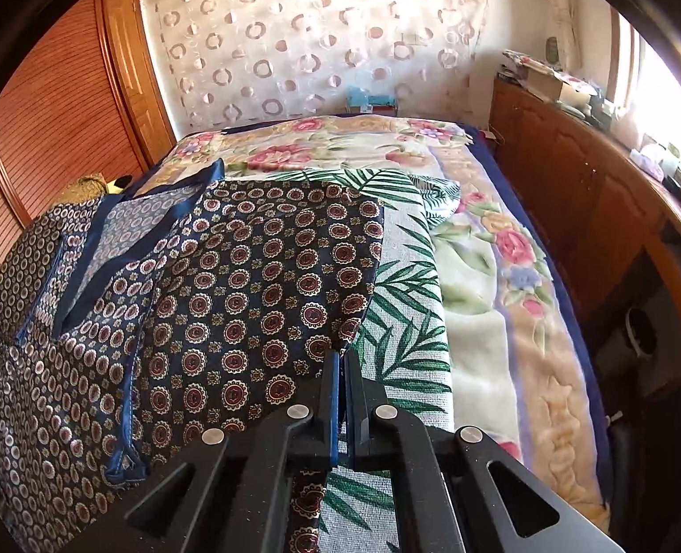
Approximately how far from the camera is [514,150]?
1324 millimetres

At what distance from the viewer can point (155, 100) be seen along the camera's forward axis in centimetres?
144.5

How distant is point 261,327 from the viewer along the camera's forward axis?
15.1cm

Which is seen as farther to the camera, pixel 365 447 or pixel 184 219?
pixel 184 219

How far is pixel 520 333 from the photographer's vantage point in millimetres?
409

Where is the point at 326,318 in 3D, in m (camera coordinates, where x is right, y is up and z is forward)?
(-0.008, -0.024, 0.152)

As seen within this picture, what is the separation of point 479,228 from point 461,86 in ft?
5.077

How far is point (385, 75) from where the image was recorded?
4.860ft

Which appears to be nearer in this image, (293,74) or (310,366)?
(310,366)

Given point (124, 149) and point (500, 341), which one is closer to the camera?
point (500, 341)

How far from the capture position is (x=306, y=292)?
163 mm

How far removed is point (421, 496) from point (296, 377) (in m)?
0.096

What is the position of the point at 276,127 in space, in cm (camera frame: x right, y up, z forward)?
(-30.8, 72.4, 116.4)

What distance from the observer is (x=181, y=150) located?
3.630 feet

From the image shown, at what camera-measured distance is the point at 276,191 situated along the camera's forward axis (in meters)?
0.240

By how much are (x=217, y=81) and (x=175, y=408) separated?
7.366 ft

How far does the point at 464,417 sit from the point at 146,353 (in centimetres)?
39.2

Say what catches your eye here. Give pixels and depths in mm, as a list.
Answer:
- patterned shirt (254,298): 165 mm
- bed (475,298): 469 mm
- palm-leaf cloth (403,298): 160 mm
